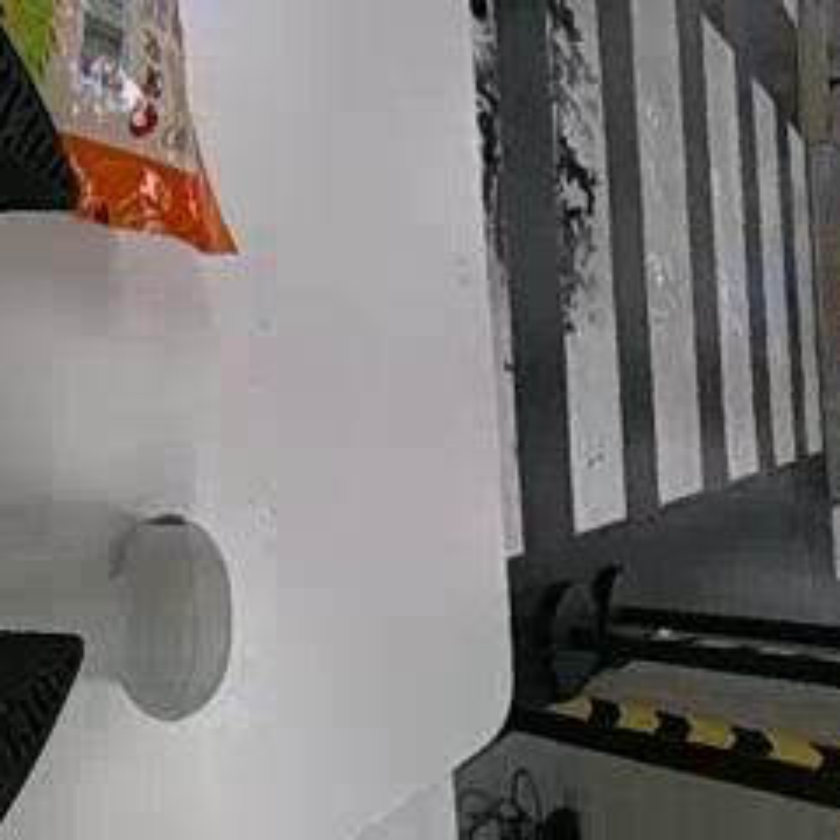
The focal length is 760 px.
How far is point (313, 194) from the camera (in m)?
0.399
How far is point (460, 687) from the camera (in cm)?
48.2
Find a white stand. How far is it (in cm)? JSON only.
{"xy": [176, 617], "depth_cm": 23.6}
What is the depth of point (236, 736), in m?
0.345
